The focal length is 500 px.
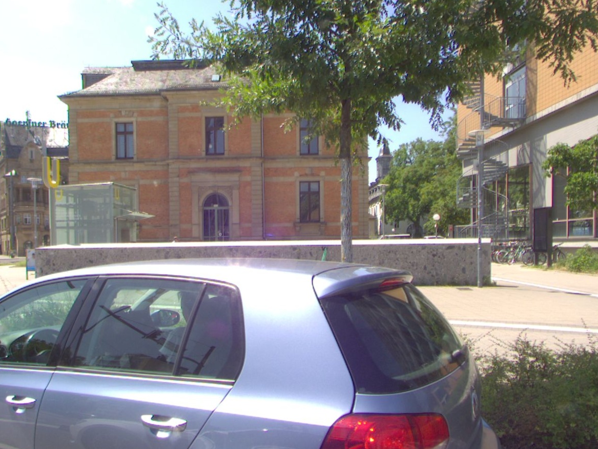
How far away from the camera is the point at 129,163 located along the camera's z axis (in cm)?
3288

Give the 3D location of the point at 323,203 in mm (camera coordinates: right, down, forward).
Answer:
(1522, -1270, 33584)

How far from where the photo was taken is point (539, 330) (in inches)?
321

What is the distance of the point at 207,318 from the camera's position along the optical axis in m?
3.24

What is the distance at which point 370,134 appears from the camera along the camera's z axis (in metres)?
5.51

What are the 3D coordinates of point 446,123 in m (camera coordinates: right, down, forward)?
(1.46, -0.96, 5.29)

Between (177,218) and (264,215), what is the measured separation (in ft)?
18.7

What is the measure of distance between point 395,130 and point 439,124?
55 cm

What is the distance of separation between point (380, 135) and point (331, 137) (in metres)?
0.75

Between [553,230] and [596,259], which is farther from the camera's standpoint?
[553,230]

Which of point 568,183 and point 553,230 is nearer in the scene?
point 553,230

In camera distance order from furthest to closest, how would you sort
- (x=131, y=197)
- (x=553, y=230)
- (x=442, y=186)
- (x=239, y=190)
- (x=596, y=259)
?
(x=442, y=186)
(x=239, y=190)
(x=131, y=197)
(x=553, y=230)
(x=596, y=259)

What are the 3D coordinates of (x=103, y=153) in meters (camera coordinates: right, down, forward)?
(-13.16, -4.61, 32.97)

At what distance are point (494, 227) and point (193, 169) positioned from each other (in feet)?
60.3

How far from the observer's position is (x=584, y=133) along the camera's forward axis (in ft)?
82.8

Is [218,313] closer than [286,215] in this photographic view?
Yes

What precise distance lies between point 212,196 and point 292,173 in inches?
317

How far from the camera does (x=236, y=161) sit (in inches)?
1282

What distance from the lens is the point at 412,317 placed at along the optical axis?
2598mm

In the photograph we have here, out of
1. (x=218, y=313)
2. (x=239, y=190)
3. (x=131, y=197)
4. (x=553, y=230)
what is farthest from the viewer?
(x=239, y=190)

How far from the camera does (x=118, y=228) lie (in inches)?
952

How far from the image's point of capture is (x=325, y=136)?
5.13 meters

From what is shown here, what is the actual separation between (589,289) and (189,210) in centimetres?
2318
